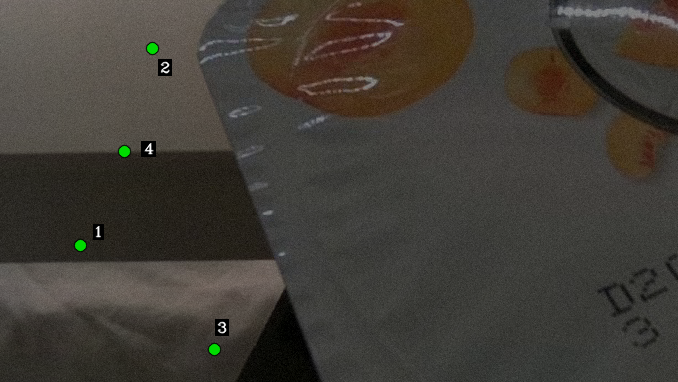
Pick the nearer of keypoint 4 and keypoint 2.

Keypoint 4

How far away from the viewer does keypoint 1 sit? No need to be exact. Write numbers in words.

Four hundred eighty-seven millimetres

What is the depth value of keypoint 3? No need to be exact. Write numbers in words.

Seven hundred forty-eight millimetres

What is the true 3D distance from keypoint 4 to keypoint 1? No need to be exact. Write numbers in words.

Ninety-one millimetres

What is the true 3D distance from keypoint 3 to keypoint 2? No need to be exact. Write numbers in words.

Three hundred forty-five millimetres

